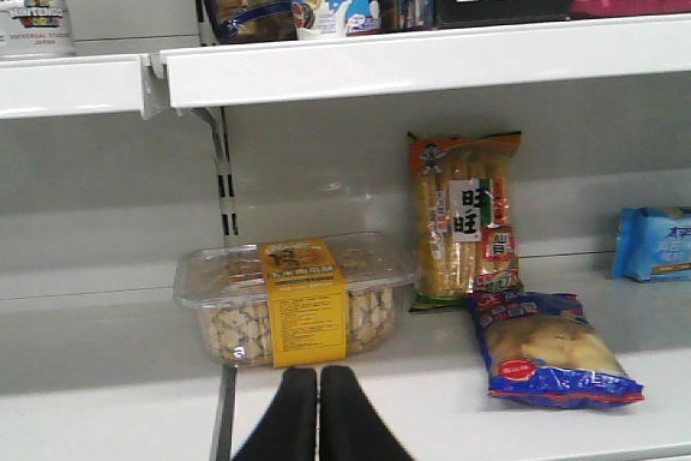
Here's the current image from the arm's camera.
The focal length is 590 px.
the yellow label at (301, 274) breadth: 7.2 cm
